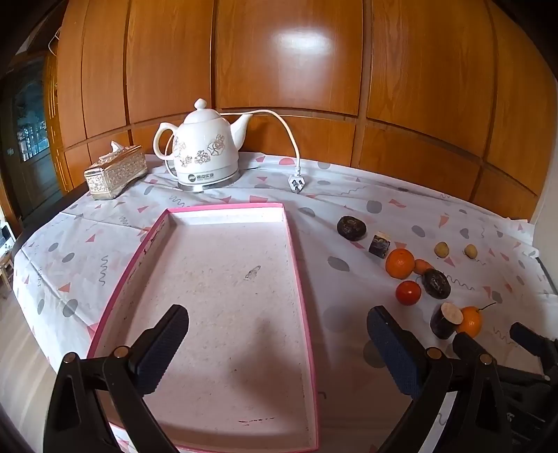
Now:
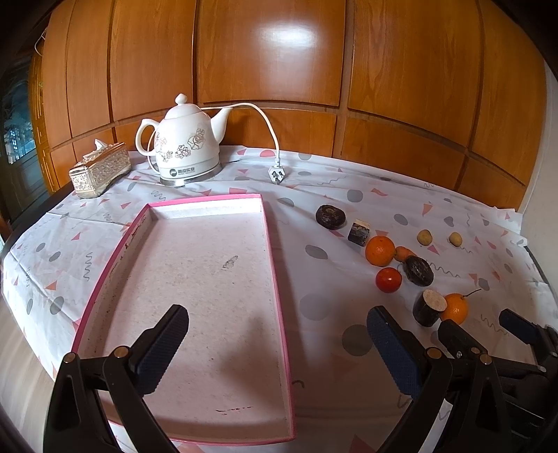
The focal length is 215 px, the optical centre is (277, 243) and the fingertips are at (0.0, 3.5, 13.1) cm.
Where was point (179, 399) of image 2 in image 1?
[199, 410]
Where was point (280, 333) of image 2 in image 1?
[306, 346]
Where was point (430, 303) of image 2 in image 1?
[447, 316]
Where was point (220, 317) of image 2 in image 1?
[242, 329]
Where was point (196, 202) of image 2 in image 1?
[216, 209]
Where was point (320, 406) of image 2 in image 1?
[341, 416]
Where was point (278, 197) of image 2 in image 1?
[298, 206]
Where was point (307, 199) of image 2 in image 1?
[328, 210]
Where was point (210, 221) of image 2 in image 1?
[230, 229]
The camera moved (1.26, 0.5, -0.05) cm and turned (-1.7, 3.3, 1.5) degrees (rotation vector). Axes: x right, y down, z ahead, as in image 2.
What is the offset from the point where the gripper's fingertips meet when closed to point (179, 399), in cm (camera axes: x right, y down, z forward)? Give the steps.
Same point in image 1: (199, 410)
Lens distortion: too large to triangulate
Depth by eye ≈ 12.0 cm
Right of the camera ≈ -7.5 cm
Down from the camera ≈ 12.1 cm
Offset = (right, down, depth) - fingertips = (-7.5, 12.1, 12.0) - (0.0, 3.5, 13.1) = (-7.5, 8.6, -1.1) cm
Between the fingers? no
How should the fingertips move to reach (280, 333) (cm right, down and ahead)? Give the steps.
Same point in image 1: (306, 346)
Lens distortion: too large to triangulate
Depth by eye ≈ 14.8 cm
Right of the camera ≈ 0.3 cm
Down from the camera ≈ 6.6 cm
Offset = (right, down, depth) - fingertips = (0.3, 6.6, 14.8) - (0.0, 3.5, 13.1) = (0.3, 3.1, 1.7) cm
Between the fingers? no
